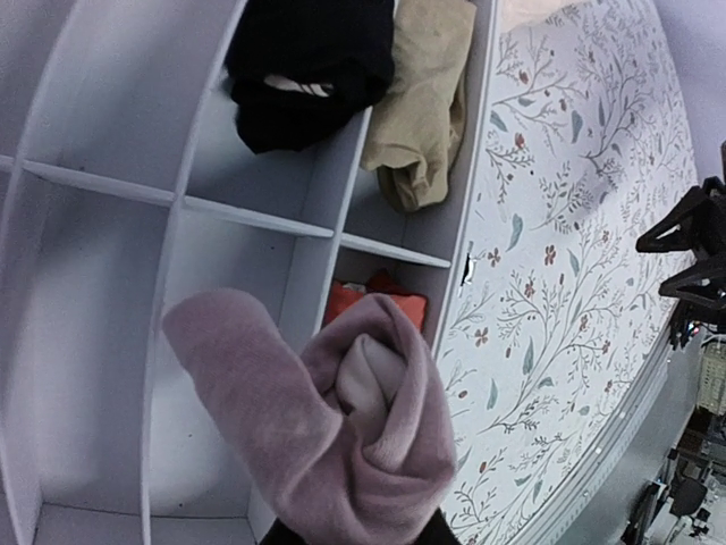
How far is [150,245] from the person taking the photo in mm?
148

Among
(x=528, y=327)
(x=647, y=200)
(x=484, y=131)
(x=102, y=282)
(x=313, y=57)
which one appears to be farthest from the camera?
(x=647, y=200)

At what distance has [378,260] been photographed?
0.20 metres

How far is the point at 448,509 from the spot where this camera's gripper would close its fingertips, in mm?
236

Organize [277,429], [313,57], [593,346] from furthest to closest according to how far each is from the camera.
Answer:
[593,346] > [313,57] > [277,429]

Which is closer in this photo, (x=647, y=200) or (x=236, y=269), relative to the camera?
(x=236, y=269)

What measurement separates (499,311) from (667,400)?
0.61 m

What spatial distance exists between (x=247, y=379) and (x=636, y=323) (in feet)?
1.63

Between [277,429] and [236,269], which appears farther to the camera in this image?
[236,269]

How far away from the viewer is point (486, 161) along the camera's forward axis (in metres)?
0.24

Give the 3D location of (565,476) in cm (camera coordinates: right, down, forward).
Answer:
(23.9, 24.3, 36.1)

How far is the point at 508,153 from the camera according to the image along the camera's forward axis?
0.25 meters

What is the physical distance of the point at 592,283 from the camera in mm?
324

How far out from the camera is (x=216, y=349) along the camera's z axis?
0.237 ft

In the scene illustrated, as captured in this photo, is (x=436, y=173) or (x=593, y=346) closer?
(x=436, y=173)

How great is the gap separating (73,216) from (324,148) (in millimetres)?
116

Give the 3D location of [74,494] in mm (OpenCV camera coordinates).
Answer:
(-143, 114, 134)

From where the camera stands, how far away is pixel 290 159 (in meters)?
0.17

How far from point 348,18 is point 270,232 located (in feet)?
0.32

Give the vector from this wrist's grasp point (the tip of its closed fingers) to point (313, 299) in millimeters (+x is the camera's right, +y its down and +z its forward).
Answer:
(-18, -39, 54)

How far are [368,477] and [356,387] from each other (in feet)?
0.06

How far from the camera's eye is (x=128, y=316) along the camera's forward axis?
14.6cm

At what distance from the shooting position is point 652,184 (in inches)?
15.35

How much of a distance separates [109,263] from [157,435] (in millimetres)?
83

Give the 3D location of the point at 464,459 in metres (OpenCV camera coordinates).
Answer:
(0.080, 0.147, 0.265)

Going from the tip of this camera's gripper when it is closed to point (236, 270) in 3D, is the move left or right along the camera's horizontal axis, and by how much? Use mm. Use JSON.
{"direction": "left", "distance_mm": 56}

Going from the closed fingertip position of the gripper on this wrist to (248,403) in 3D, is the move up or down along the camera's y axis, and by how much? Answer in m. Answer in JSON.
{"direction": "up", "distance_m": 0.026}
